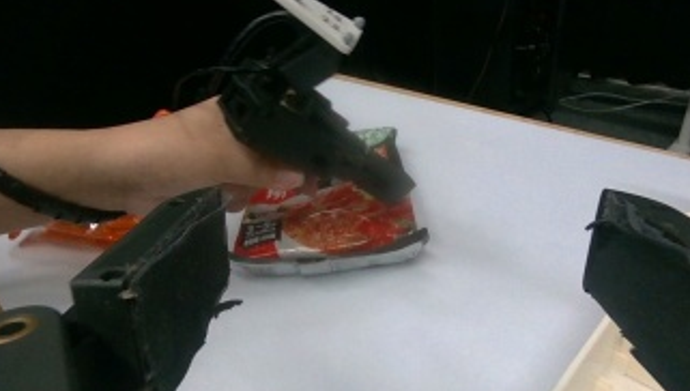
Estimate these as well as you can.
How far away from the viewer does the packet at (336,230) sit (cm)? 34.4
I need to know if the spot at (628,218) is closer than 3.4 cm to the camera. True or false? false
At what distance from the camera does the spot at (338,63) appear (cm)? 26.8
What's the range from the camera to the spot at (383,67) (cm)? 176.6
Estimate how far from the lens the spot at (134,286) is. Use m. 0.065
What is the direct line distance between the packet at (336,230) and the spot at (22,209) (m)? 0.199
